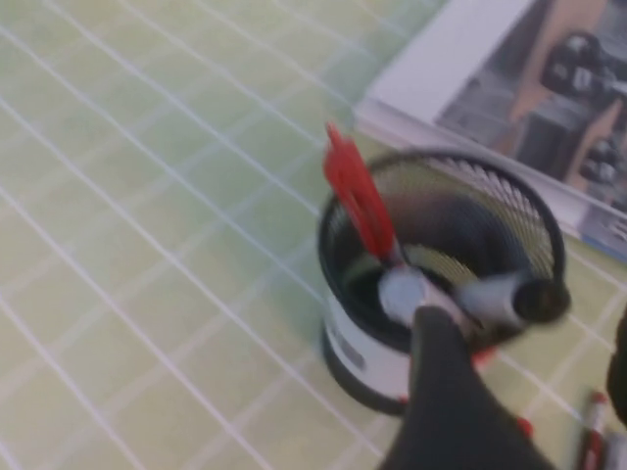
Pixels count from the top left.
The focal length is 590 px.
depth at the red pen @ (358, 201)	8.8in.
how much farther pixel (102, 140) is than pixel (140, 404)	3.6in.
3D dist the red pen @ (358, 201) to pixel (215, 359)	4.9in.
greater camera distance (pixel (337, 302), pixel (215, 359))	Pixel (215, 359).
